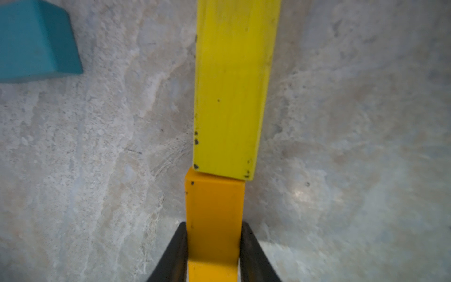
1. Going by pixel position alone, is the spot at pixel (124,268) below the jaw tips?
yes
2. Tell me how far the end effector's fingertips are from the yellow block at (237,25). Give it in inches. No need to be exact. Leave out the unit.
4
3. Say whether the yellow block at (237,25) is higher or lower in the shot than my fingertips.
higher
